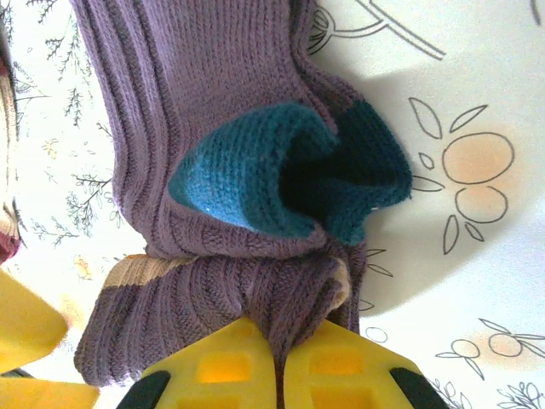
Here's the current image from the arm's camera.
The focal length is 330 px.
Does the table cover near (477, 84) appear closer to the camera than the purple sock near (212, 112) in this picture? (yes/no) yes
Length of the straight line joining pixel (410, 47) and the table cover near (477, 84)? Straight line: 0.6 in.
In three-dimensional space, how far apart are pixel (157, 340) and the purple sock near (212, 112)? 2.8 in
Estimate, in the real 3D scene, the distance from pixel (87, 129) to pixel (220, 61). My estimate is 3.3 in.
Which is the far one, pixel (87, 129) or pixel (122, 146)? Farther: pixel (87, 129)
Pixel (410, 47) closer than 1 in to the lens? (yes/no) no
